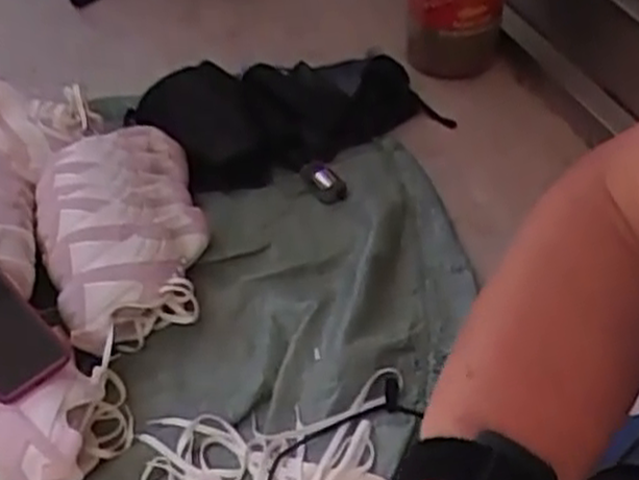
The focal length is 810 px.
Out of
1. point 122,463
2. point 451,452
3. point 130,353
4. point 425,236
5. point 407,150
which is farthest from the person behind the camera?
point 407,150

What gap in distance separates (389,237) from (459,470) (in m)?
0.788

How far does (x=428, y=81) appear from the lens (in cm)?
135.6

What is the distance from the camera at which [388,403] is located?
36.04 inches

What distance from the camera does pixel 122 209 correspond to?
3.213 ft

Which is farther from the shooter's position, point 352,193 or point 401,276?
point 352,193

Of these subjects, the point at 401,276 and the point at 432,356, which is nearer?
the point at 432,356

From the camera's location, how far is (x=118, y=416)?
89.9 centimetres

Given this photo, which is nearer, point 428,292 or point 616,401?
point 616,401

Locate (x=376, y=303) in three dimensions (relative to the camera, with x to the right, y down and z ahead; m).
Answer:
(0.071, 0.078, 0.993)

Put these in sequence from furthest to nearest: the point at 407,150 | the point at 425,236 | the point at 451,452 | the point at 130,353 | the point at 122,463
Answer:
1. the point at 407,150
2. the point at 425,236
3. the point at 130,353
4. the point at 122,463
5. the point at 451,452

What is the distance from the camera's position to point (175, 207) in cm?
104.2

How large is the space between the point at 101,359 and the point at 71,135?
33.9 cm

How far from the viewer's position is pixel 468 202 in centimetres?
128.1

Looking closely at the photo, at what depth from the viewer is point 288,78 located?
127.1 cm

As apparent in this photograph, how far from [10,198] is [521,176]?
2.651 ft

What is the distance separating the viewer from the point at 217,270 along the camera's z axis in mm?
1050

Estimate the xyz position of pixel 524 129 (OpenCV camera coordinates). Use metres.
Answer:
(0.344, -0.184, 1.357)

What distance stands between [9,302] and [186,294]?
8.42 inches

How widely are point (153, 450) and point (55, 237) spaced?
0.299 metres

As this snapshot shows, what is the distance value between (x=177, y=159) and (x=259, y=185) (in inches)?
5.64

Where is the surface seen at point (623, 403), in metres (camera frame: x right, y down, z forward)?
(0.124, 0.066, 0.330)

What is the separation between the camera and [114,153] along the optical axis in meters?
1.051
